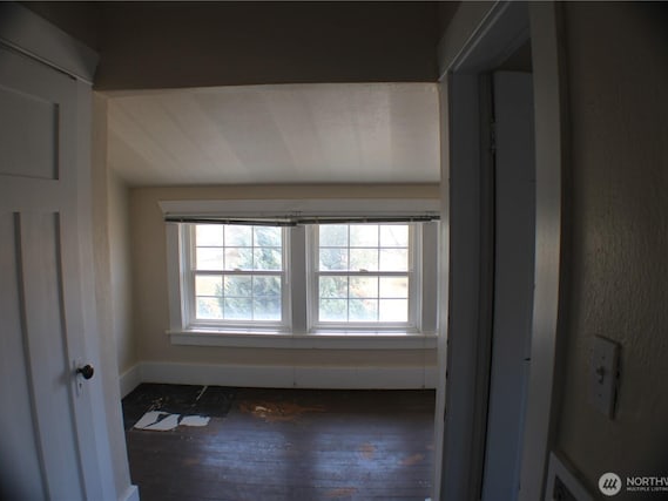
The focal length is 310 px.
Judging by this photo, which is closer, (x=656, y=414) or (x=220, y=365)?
(x=656, y=414)

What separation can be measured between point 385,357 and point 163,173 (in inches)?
94.9

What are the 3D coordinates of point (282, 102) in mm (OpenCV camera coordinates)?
(-274, -780, 1622)

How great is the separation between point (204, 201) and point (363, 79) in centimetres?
195

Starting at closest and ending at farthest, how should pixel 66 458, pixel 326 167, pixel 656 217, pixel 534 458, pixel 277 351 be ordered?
pixel 656 217
pixel 534 458
pixel 66 458
pixel 326 167
pixel 277 351

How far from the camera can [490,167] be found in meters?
1.04

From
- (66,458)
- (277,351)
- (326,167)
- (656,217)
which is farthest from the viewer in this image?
(277,351)

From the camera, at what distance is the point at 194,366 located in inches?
110

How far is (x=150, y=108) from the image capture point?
167 cm

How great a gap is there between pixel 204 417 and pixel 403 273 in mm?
1973

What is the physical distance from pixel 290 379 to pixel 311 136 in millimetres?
2044

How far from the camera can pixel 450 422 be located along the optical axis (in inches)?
43.5

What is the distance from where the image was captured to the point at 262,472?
1.80 m

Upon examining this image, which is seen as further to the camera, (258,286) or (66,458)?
(258,286)

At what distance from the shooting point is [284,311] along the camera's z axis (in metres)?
2.82

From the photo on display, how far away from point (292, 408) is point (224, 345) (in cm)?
83

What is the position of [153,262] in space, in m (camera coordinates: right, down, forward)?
(-1.63, 0.10, 2.75)

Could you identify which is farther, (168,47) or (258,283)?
(258,283)

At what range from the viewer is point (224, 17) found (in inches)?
45.6

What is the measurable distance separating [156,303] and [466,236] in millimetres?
2743

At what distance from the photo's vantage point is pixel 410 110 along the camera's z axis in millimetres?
1659

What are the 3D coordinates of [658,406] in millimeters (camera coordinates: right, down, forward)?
(405, 195, 391)

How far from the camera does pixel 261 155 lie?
2.14 m
